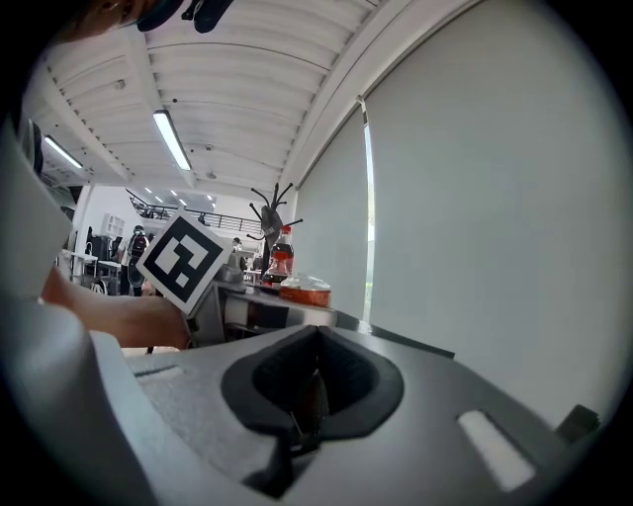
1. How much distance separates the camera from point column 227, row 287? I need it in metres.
Around 0.112 m.
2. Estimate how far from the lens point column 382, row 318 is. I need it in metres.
Around 0.600 m.
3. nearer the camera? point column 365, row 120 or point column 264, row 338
Point column 264, row 338.
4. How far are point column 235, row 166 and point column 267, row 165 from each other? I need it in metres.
Around 0.606 m.
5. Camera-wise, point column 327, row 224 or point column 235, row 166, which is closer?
Point column 327, row 224.
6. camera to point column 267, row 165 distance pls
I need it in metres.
Around 2.315 m.
